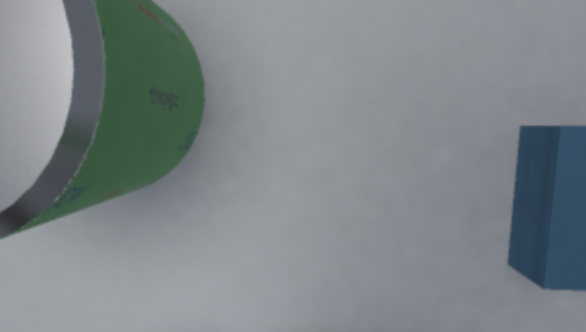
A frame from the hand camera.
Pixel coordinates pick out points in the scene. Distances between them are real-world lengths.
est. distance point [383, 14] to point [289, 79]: 1.6 in
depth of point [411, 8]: 8.1 in
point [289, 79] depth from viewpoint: 8.2 in
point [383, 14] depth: 8.1 in
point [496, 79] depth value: 8.1 in
